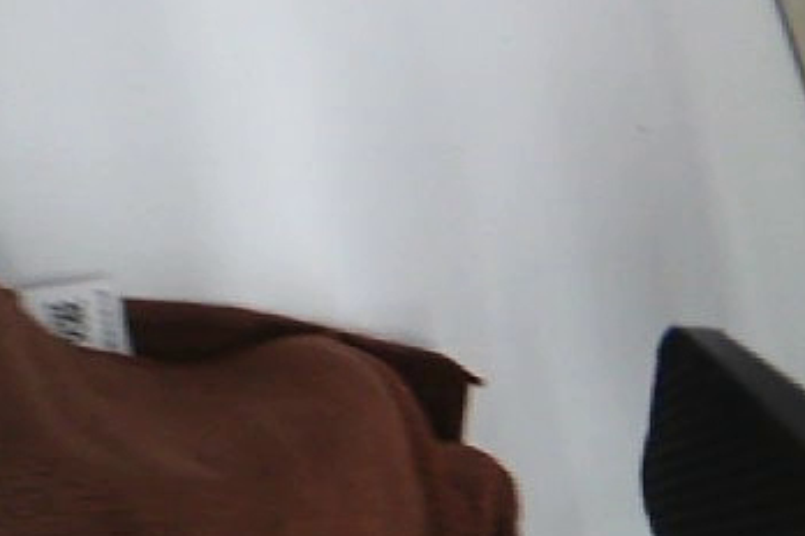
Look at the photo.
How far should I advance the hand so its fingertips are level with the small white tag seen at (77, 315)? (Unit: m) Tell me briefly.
Around 0.132 m to go.
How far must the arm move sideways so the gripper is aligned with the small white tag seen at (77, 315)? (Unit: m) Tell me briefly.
About 0.052 m left.
